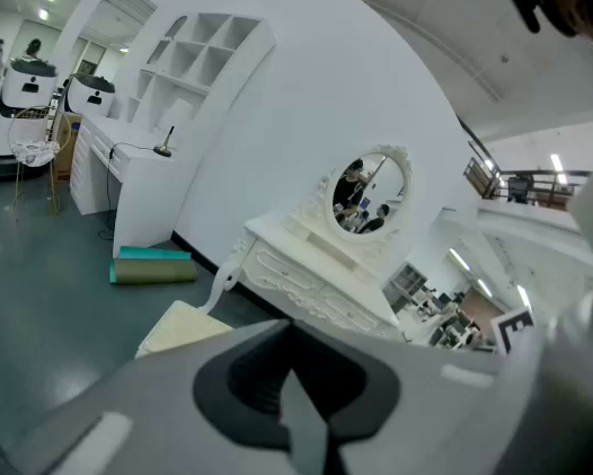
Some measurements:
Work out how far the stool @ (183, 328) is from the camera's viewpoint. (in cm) 50.1 cm
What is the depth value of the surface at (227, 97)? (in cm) 91.5 cm
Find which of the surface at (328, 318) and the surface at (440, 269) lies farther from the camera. the surface at (440, 269)
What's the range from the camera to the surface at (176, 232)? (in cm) 132.9 cm
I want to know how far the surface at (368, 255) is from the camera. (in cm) 111.9 cm
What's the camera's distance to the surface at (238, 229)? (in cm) 123.3 cm
